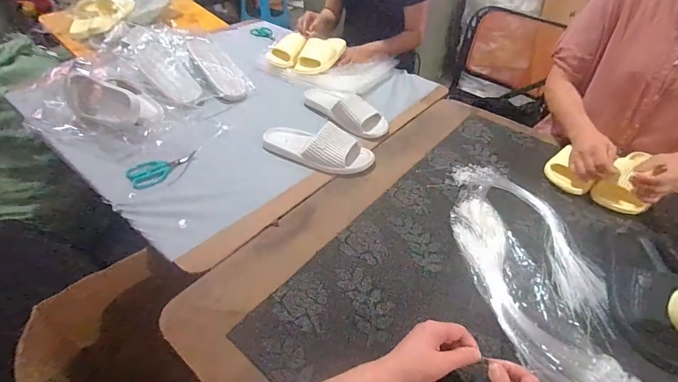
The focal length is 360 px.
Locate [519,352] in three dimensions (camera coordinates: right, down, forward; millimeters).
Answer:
(270, 243, 539)

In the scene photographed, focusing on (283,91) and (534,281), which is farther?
(283,91)

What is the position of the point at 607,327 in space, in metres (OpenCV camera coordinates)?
(0.435, 0.220, 0.581)

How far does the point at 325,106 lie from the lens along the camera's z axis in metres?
0.991

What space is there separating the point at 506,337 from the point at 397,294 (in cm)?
17.8

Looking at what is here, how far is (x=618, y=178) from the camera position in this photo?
2.550ft

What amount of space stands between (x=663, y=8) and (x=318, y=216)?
869 millimetres

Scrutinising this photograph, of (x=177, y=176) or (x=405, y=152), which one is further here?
(x=405, y=152)

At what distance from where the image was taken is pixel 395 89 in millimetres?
1176

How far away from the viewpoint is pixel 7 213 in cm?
126.7

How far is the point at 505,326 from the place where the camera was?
57.1 cm

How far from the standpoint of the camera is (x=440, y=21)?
91.08 inches

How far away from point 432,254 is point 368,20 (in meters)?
1.125

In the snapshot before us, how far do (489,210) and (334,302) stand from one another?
0.365 meters

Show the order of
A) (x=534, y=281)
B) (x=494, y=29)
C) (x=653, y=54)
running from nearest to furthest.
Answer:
(x=534, y=281) → (x=653, y=54) → (x=494, y=29)

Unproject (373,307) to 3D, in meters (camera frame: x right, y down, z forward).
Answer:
(0.057, 0.192, 0.593)

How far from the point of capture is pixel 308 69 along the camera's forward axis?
3.836ft

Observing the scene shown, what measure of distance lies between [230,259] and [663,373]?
68.5 centimetres

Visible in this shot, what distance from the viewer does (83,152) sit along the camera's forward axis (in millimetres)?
853

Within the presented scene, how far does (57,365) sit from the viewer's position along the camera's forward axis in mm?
598

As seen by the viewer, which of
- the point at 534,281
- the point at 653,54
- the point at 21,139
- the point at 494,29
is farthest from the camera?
the point at 494,29

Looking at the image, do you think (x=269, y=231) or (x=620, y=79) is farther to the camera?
(x=620, y=79)

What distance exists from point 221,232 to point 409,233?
0.376 meters
